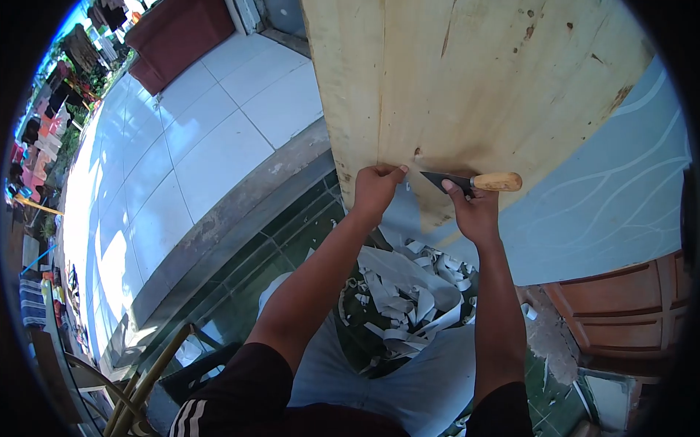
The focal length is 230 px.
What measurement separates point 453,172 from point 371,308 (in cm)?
59.4

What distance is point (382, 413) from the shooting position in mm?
366

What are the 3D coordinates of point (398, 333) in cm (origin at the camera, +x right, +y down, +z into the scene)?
(17.2, 41.0, 72.4)

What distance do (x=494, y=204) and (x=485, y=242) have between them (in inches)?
2.48

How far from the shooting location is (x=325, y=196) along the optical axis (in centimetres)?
93.0

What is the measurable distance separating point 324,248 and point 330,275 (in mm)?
44

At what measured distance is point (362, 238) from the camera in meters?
0.391

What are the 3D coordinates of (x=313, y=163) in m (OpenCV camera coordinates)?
(-0.121, -0.182, 0.731)

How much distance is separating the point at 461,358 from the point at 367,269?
474mm

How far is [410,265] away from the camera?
80.5 cm

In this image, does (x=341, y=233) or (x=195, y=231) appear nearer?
(x=341, y=233)

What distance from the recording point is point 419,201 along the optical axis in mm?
523

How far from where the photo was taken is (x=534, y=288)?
0.720 m

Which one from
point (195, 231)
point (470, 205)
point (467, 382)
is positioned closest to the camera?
point (470, 205)

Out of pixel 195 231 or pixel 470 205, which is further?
pixel 195 231

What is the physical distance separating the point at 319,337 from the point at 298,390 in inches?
5.60

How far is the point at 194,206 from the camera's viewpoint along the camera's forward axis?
0.706 metres

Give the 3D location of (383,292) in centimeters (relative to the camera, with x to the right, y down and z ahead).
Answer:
(12.2, 26.9, 79.3)

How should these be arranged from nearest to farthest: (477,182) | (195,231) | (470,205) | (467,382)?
(477,182) < (470,205) < (467,382) < (195,231)

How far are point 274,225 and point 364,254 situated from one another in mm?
367

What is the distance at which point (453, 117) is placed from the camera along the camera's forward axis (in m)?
0.257

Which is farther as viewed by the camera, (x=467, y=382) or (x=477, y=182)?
(x=467, y=382)

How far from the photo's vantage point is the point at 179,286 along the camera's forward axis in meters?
0.634
